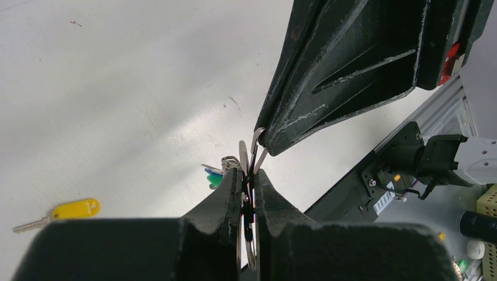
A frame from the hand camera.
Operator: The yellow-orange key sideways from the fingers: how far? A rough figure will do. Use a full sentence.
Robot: The lateral offset of the yellow-orange key from the gripper fingertips is 21 cm to the left.
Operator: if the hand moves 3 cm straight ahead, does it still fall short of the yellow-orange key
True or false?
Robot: true
